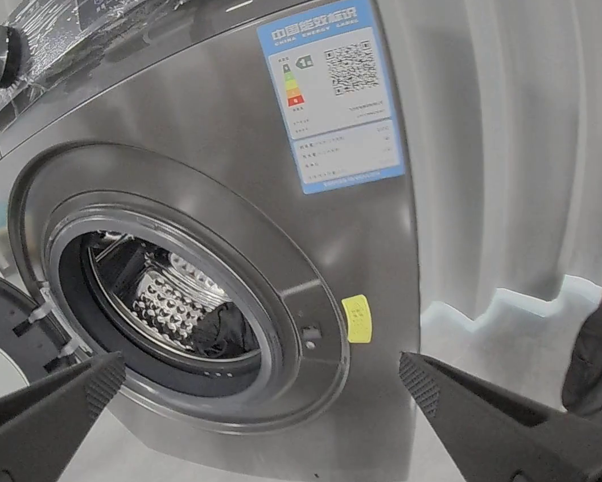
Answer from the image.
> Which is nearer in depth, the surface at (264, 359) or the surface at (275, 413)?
the surface at (264, 359)
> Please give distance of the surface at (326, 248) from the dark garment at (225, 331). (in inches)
14.6in
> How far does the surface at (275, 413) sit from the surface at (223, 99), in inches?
15.3in
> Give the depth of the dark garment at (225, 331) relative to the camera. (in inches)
20.3in
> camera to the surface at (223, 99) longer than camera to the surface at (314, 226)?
no
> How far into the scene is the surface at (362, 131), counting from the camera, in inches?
6.7in
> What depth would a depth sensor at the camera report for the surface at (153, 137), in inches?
7.3in
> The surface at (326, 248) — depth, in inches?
8.5in
